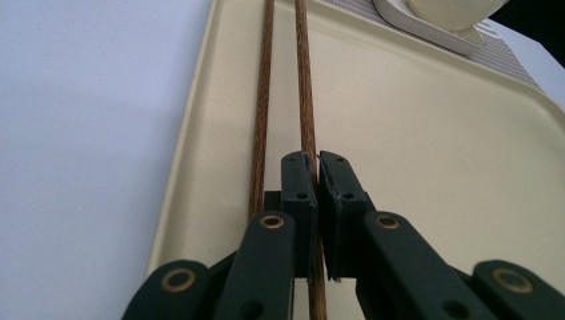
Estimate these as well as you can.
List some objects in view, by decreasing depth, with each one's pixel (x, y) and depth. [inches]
gray striped mat: [496, 55], 15.6 in
white plastic dish: [397, 14], 11.8 in
beige tray: [473, 156], 8.5 in

